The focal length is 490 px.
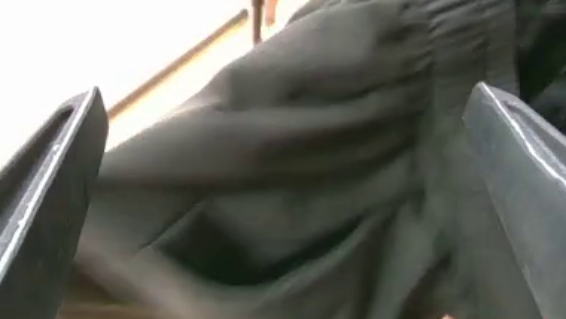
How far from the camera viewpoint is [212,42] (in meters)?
1.58

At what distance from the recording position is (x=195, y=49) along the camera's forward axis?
155.2 centimetres

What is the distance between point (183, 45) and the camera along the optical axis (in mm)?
1518

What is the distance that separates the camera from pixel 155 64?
1481mm

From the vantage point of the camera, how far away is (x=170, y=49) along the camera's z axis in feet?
4.95

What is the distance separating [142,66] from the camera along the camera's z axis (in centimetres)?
147.5

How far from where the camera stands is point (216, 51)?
1548 millimetres
